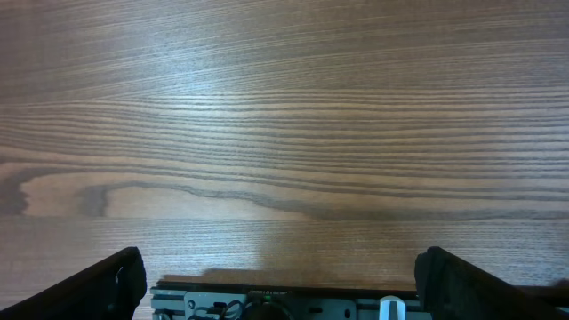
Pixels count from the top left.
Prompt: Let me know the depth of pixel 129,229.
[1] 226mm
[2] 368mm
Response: 2

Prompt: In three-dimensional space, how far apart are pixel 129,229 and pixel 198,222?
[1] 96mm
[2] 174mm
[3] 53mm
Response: 1

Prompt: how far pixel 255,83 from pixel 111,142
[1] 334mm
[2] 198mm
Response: 2

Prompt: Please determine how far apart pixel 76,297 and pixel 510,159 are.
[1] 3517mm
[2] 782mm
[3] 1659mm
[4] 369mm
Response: 4

